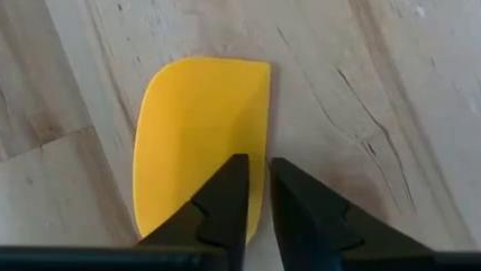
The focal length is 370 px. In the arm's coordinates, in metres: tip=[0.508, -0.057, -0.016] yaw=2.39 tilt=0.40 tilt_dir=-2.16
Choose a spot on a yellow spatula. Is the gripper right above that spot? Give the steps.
Yellow spatula: pixel (197, 139)
Going straight down, the gripper lands at: (257, 179)
Error right in the image ≈ -0.017 m
Error up in the image ≈ 0.012 m
Image right, in the arm's axes = (cos(yaw), sin(yaw)) = (cos(2.39), sin(2.39)) = (-0.731, 0.683)
Image up, in the arm's axes = (-sin(yaw), cos(yaw)) = (-0.683, -0.731)
Move = error right * image right + error up * image up = -0.017 * (-0.731, 0.683) + 0.012 * (-0.683, -0.731) = (0.004, -0.020) m
New position = tip + move = (0.508, -0.057) + (0.004, -0.020) = (0.512, -0.077) m
Distance to move = sqrt(0.004^2 + (-0.020)^2) = 0.02040 m
Lined up (within 0.02 m)? 0.02040 >= 0.02, so no
